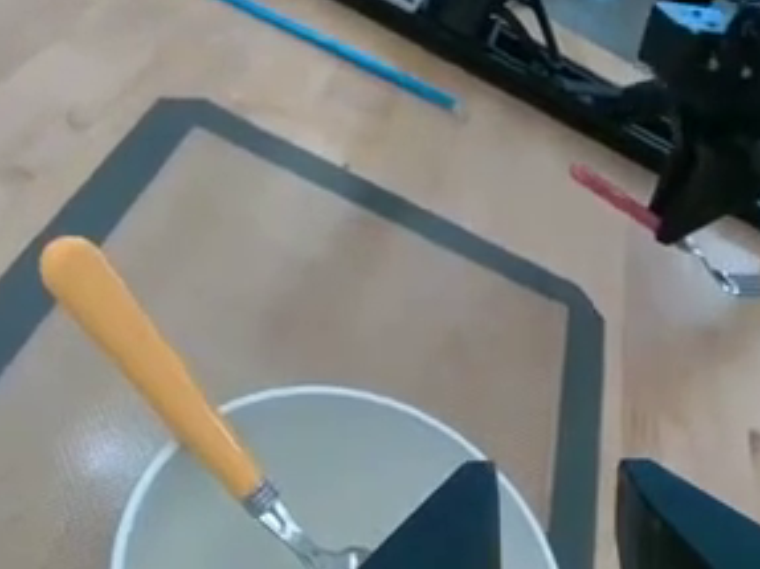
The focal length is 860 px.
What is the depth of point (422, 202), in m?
0.54
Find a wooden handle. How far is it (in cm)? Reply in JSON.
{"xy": [80, 279], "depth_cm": 24.2}
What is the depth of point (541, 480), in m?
0.43
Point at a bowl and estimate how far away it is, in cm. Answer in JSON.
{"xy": [356, 453], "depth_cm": 32.3}
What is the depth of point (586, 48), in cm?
79.9
